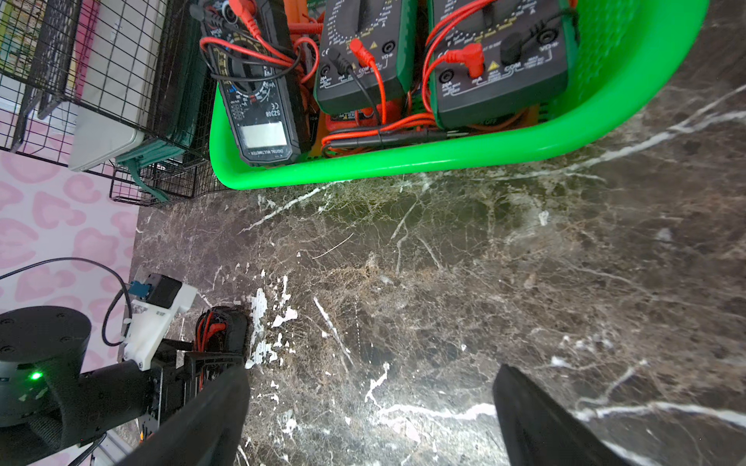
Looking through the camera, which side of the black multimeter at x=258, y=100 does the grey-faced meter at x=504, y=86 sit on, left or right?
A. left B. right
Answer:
B.
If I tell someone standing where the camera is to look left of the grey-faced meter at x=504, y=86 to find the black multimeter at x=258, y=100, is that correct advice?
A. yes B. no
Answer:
A.
